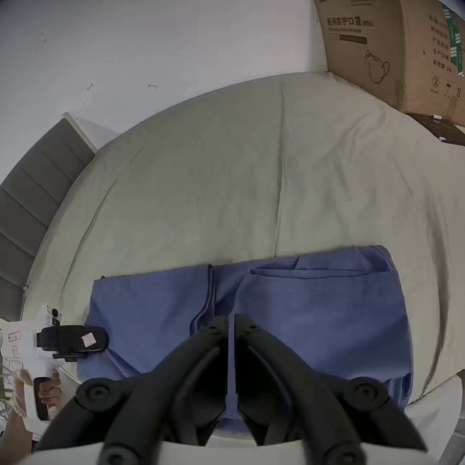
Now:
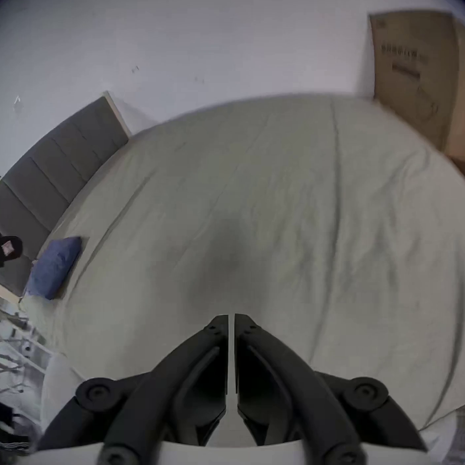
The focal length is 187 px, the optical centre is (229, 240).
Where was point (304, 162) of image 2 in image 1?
[248, 143]
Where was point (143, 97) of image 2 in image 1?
[102, 111]
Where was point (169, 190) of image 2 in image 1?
[128, 196]
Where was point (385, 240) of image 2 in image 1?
[333, 200]
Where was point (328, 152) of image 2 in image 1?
[273, 129]
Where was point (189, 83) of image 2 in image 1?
[143, 89]
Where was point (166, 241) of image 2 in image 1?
[127, 242]
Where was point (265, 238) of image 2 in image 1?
[210, 220]
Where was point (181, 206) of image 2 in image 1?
[139, 207]
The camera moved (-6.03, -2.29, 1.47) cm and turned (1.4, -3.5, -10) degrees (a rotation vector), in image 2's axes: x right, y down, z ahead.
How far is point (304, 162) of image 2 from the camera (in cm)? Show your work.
Match in image 1: (248, 143)
Lens distortion: too large to triangulate
Estimated depth ≈ 35.7 cm
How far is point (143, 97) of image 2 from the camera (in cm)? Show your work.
Match in image 1: (102, 111)
Lens distortion: too large to triangulate
Estimated depth ≈ 83.0 cm
